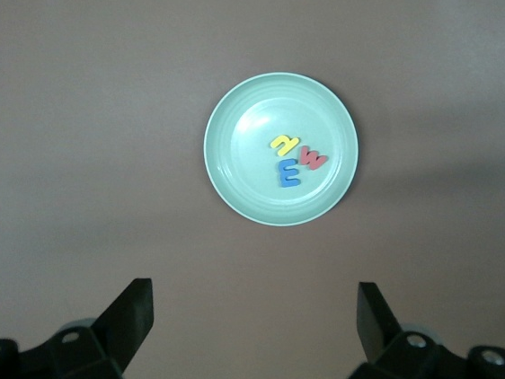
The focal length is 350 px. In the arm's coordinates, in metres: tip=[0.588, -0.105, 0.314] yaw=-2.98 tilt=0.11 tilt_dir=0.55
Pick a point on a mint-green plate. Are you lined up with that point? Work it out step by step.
Mint-green plate: pixel (276, 104)
Spot straight below the gripper: (294, 182)
Error right in the image ≈ -0.023 m
Error up in the image ≈ 0.105 m
Image right, in the arm's axes = (cos(yaw), sin(yaw)) = (cos(-2.98), sin(-2.98)) = (-0.987, -0.161)
Image up, in the arm's axes = (-sin(yaw), cos(yaw)) = (0.161, -0.987)
Move = error right · image right + error up · image up = -0.023 · (-0.987, -0.161) + 0.105 · (0.161, -0.987) = (0.040, -0.100) m
Target = tip + move = (0.588, -0.105) + (0.040, -0.100) = (0.628, -0.205) m
Distance to move = √(0.040² + (-0.100)²) = 0.108 m
Lined up (within 0.02 m)? 0.108 ≥ 0.02, so no
